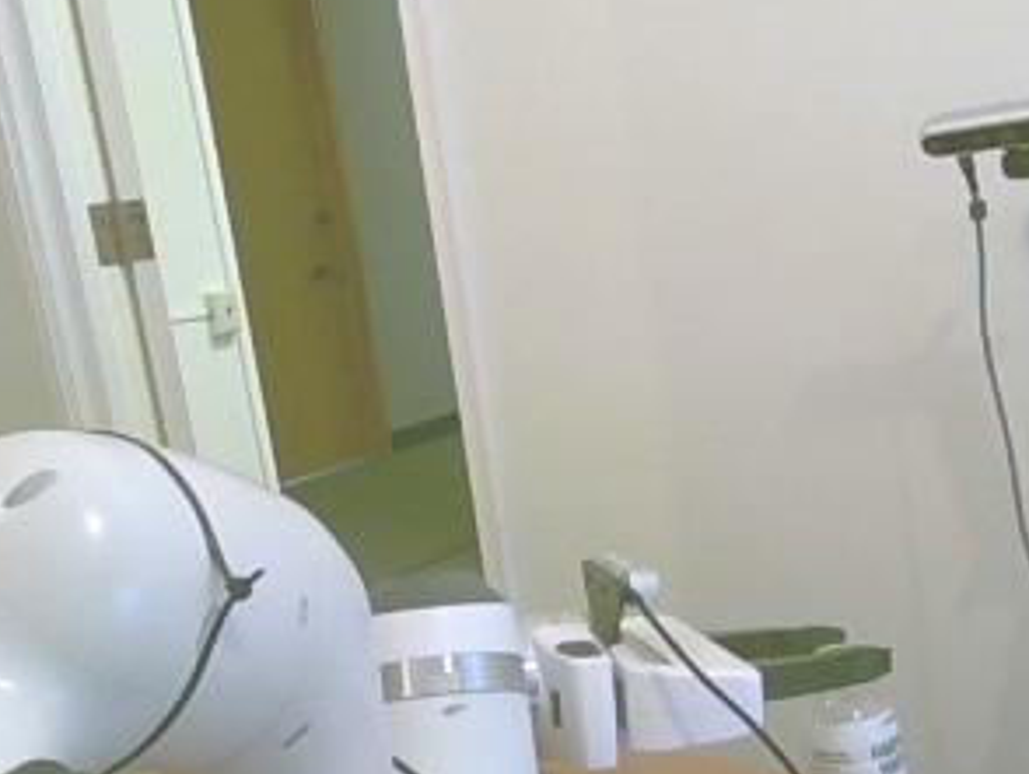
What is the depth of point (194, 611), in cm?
57.1
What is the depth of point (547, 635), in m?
0.796
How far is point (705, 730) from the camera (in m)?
0.744
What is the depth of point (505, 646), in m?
0.706
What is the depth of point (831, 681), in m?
0.813
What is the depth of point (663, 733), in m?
0.744
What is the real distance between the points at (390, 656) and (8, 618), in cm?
19.1
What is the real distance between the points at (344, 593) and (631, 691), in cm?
16.2
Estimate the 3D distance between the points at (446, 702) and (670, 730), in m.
0.139
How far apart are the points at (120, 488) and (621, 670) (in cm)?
30.2
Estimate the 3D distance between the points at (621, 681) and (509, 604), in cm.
7.7
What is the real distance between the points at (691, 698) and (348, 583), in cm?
19.3
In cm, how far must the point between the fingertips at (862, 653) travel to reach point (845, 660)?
5.0
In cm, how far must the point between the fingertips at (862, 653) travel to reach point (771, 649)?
5.7
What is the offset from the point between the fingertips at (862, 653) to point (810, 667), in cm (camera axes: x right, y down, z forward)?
-4.2, 0.4, -5.3
